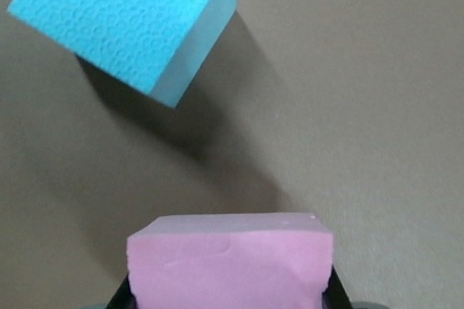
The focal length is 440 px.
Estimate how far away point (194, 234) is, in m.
0.125
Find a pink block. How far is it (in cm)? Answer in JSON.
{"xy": [229, 288], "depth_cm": 12.5}
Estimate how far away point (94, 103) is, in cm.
21.1
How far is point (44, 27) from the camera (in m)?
0.152
